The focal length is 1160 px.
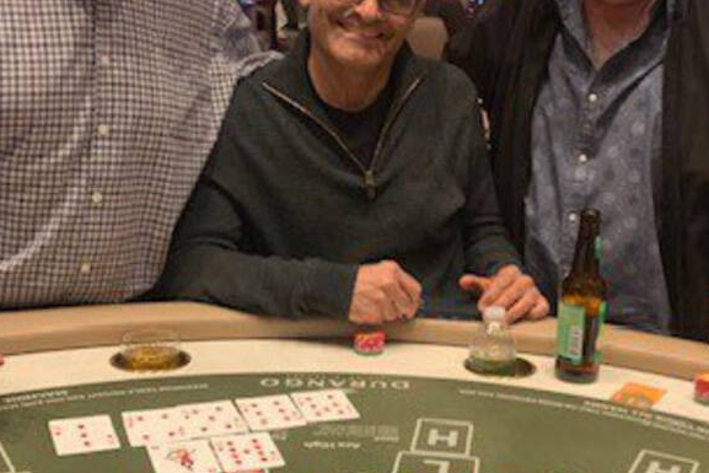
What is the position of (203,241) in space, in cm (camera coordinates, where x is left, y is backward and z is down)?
(27, -212, 1)

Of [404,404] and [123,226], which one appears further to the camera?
[123,226]

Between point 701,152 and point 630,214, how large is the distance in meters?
0.19

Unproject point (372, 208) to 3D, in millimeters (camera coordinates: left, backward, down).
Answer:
(-35, -2130, -52)

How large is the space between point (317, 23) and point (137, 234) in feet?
1.60

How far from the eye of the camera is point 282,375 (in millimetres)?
1782

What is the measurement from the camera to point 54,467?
1487 millimetres

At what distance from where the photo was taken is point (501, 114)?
2478 millimetres

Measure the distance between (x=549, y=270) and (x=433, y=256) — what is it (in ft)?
1.00

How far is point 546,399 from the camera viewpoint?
5.57ft

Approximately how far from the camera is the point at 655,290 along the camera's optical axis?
2325 mm

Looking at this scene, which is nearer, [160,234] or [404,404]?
[404,404]

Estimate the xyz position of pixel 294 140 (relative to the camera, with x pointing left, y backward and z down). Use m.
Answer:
(0.11, -2.12, -0.17)

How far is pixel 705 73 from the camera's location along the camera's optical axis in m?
2.22

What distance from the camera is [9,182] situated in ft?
6.41

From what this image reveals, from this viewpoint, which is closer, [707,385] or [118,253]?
[707,385]

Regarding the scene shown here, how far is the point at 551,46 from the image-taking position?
7.92 feet

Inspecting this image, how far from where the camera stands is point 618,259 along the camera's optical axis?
2335 mm

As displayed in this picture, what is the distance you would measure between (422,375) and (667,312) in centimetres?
76

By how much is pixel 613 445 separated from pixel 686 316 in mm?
816

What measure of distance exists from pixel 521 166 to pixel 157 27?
2.61ft
